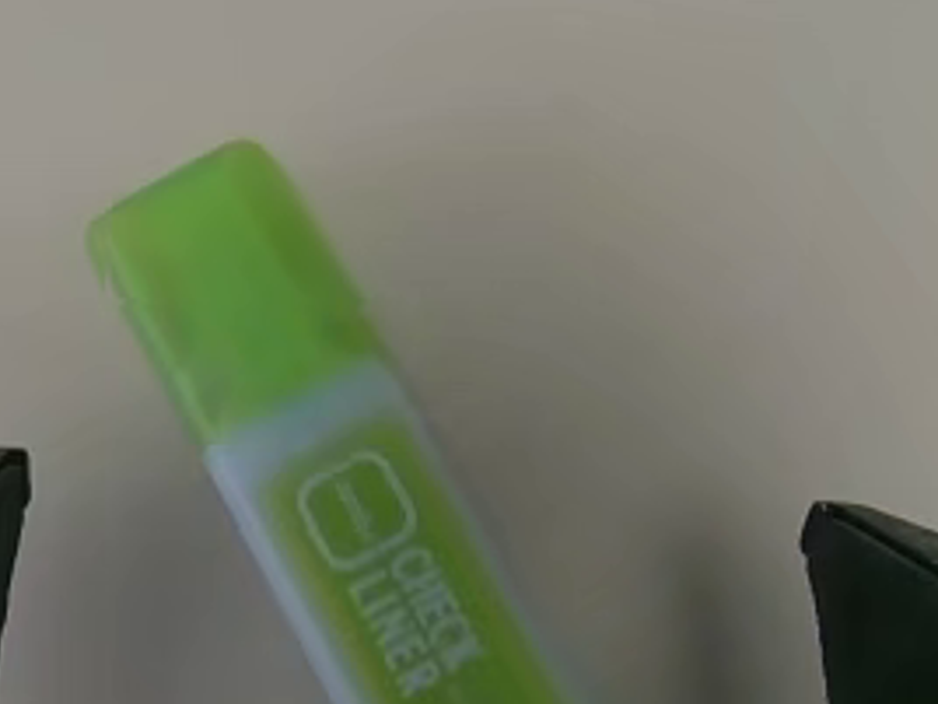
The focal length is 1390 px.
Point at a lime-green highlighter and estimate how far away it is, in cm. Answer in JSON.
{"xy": [393, 590], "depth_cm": 15.1}
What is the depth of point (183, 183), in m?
0.167
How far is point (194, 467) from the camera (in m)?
0.170
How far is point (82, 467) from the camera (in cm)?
17.1
